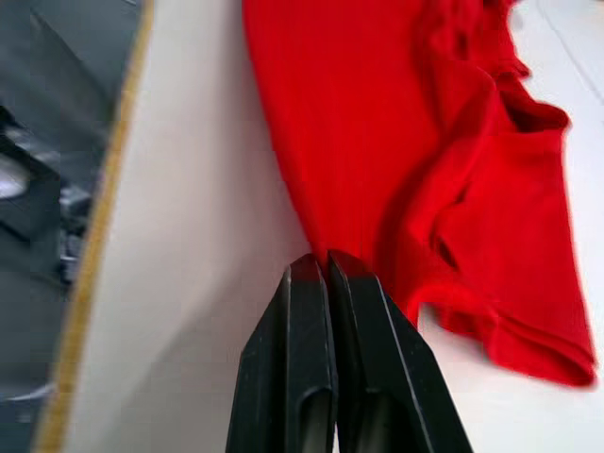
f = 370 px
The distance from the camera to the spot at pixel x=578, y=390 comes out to 6.0 inches.
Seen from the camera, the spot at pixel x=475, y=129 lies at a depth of 7.1 inches.
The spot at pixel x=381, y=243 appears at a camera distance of 5.1 inches.
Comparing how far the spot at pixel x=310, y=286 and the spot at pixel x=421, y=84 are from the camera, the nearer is the spot at pixel x=310, y=286.
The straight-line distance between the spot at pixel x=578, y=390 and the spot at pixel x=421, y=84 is 6.4 inches.
